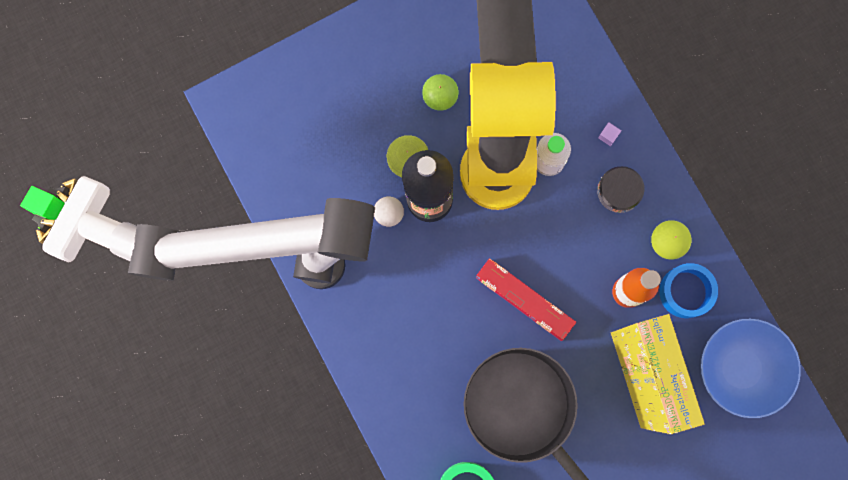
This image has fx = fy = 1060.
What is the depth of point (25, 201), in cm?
171.5
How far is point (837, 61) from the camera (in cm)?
285.5
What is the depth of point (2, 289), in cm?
282.1
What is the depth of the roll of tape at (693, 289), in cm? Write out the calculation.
Actual size ≈ 10.6 cm
Endpoints: (661, 300), (715, 282)
Size in the image = √((715 − 661)² + (300 − 282)²) = 57 px
Distance from the camera = focal length × actual size / size in the image = 1060 × 10.6 / 57 = 197.1 cm
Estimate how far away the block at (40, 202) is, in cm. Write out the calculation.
Actual size ≈ 5.9 cm
Endpoints: (26, 196), (59, 212)
Size in the image = √((59 − 26)² + (212 − 196)²) = 37 px
Distance from the camera = focal length × actual size / size in the image = 1060 × 5.9 / 37 = 169.0 cm
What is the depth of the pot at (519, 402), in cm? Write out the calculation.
Actual size ≈ 20.9 cm
Endpoints: (512, 348), (528, 461)
Size in the image = √((528 − 512)² + (461 − 348)²) = 114 px
Distance from the camera = focal length × actual size / size in the image = 1060 × 20.9 / 114 = 194.3 cm
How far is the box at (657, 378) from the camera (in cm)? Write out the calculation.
Actual size ≈ 18.2 cm
Endpoints: (639, 323), (675, 432)
Size in the image = √((675 − 639)² + (432 − 323)²) = 115 px
Distance from the camera = focal length × actual size / size in the image = 1060 × 18.2 / 115 = 167.8 cm
